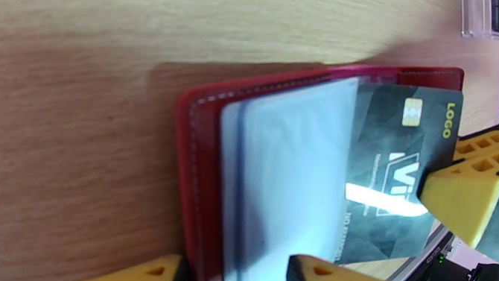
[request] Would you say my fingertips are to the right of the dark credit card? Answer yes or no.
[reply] No
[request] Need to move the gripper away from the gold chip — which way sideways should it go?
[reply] left
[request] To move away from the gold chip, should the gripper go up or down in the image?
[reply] down
